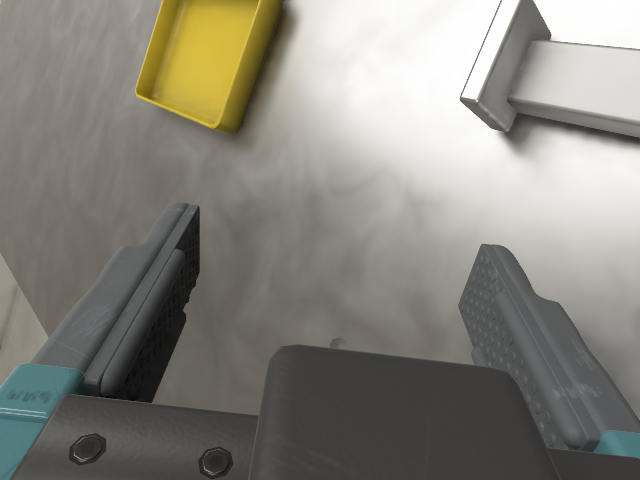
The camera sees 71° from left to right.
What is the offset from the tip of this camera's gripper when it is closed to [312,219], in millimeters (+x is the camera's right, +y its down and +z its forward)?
(-11, -19, 130)

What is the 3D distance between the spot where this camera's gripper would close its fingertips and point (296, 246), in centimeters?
13.8

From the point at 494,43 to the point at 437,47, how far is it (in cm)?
6.8

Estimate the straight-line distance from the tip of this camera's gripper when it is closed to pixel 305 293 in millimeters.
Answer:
130

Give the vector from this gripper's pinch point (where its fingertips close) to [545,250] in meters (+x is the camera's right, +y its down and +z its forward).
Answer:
(0.093, -0.002, 0.039)

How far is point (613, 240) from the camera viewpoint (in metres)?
0.181

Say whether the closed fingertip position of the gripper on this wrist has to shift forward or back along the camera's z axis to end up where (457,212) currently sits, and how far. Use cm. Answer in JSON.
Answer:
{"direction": "forward", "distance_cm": 6.7}

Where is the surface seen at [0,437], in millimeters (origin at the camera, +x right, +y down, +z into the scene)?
(-52, 32, 73)

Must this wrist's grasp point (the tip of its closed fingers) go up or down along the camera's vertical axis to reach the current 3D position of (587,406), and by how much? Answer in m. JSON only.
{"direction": "down", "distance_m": 0.029}

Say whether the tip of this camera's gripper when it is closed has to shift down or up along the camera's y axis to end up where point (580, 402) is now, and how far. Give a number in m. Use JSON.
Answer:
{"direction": "down", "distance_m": 0.029}

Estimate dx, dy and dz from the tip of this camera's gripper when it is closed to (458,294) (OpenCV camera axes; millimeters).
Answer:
(62, 20, 62)

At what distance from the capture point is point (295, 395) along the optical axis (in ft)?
0.159

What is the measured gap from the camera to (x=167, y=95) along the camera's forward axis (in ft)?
1.380

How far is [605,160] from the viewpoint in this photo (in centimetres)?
18.7

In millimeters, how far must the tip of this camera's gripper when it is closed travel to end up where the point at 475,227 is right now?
93

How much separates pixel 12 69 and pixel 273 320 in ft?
2.577

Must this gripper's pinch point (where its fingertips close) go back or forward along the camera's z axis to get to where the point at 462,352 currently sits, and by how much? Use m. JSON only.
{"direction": "forward", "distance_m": 0.057}

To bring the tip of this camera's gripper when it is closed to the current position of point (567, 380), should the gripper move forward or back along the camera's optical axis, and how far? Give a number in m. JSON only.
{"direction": "back", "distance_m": 0.056}

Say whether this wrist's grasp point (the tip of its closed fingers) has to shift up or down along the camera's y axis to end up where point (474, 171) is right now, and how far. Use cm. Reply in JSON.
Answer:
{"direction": "up", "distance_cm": 4.0}

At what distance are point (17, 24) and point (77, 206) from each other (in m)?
0.506
